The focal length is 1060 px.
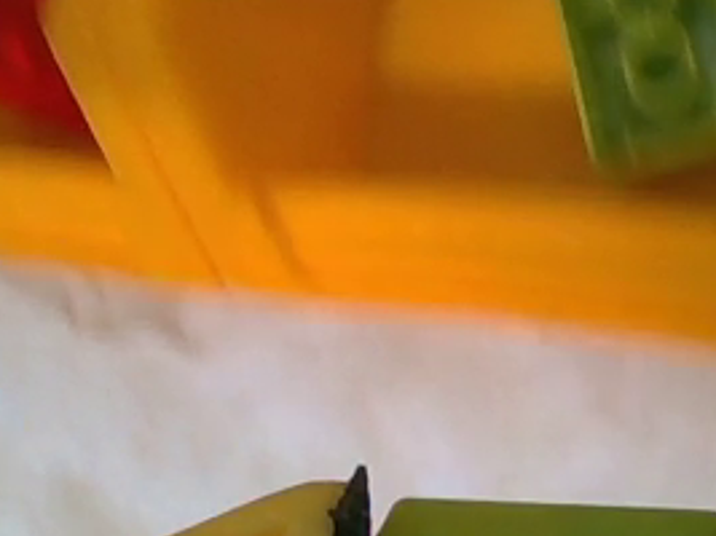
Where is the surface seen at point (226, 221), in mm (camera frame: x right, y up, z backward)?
(-22, 8, -188)

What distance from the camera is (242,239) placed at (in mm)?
191

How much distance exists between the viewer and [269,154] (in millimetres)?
192

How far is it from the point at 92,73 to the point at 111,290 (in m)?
0.096

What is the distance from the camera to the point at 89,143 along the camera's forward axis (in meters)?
0.260

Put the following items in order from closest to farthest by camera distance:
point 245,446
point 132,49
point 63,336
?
point 132,49
point 245,446
point 63,336

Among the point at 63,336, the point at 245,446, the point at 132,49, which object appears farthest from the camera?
the point at 63,336

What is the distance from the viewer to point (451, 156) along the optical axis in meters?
0.220

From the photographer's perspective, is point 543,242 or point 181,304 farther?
point 181,304

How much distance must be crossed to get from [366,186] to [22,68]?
3.38 inches

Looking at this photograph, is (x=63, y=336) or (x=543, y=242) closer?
(x=543, y=242)

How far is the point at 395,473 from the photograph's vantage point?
22.6cm

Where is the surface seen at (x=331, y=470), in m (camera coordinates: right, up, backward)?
(-0.005, -0.042, -0.232)

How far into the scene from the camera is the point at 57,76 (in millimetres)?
232

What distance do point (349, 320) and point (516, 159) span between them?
0.051 meters

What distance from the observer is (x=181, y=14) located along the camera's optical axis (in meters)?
0.167

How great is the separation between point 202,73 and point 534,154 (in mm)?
72

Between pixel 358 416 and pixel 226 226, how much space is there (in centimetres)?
6.1

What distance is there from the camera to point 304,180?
18.8 centimetres

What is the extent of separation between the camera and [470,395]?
22.0cm

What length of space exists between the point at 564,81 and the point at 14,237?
11.4 cm

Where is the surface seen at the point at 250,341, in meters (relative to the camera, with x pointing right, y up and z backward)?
(-0.023, -0.016, -0.243)

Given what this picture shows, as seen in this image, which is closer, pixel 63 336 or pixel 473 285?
pixel 473 285
